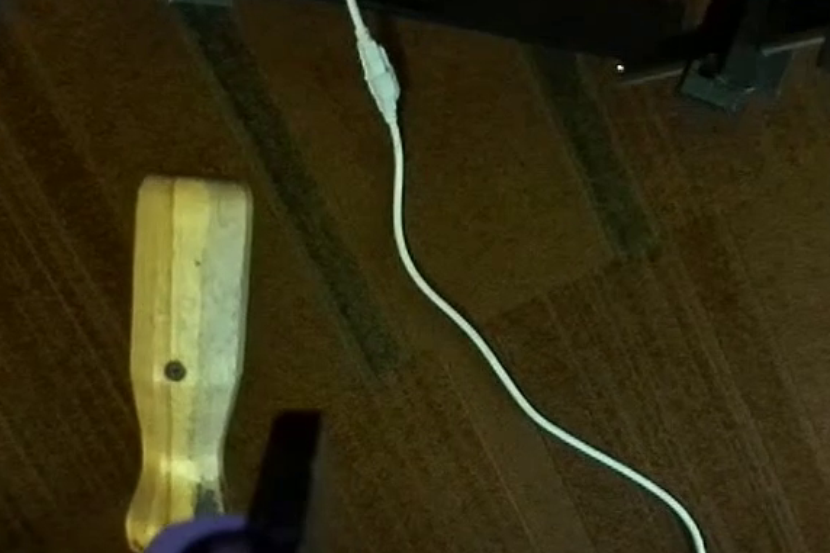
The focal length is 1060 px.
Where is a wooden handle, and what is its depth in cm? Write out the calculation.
Pixel: (189, 208)
Edges: (130, 363), (240, 369)
Span in the image = sqrt((240 - 130)**2 + (369 - 363)**2) = 110 px
Actual span ~ 3.5 cm
Distance from the camera = focal length * actual span / span in the image = 1060 * 3.5 / 110 = 33.7 cm
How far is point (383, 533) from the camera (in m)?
1.269
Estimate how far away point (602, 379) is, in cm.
126.9
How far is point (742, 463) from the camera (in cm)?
130.8
